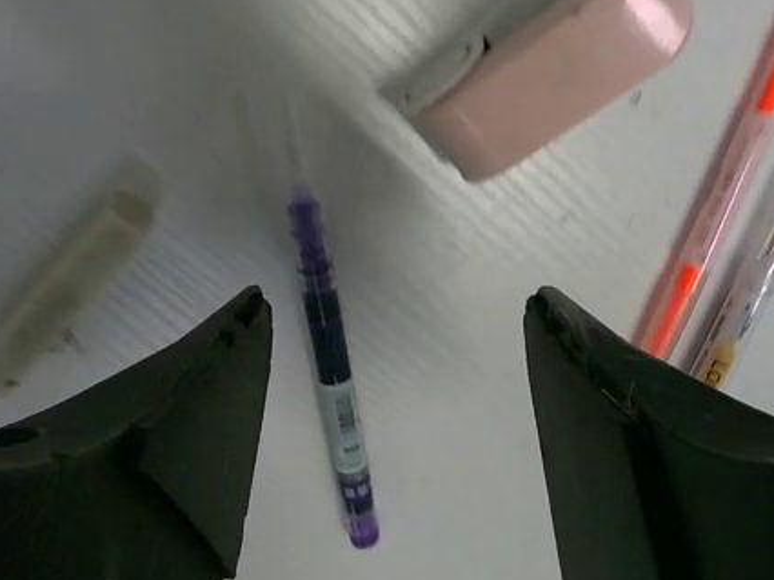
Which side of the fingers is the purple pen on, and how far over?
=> Left 0.7 in
